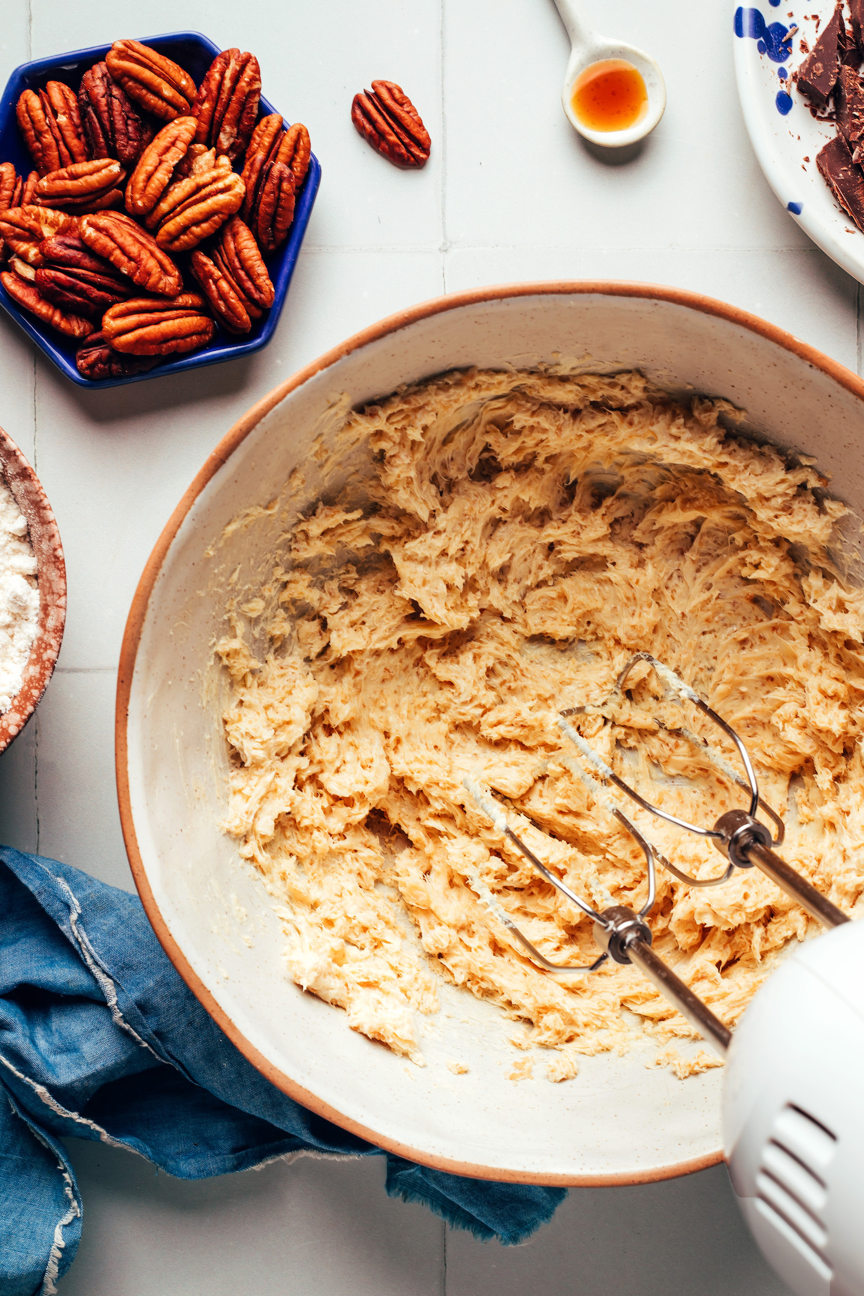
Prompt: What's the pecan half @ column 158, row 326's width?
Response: approximately 16 millimeters

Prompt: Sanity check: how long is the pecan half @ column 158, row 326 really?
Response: approximately 33 millimeters

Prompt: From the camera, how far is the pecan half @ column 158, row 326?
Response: approximately 364 millimeters

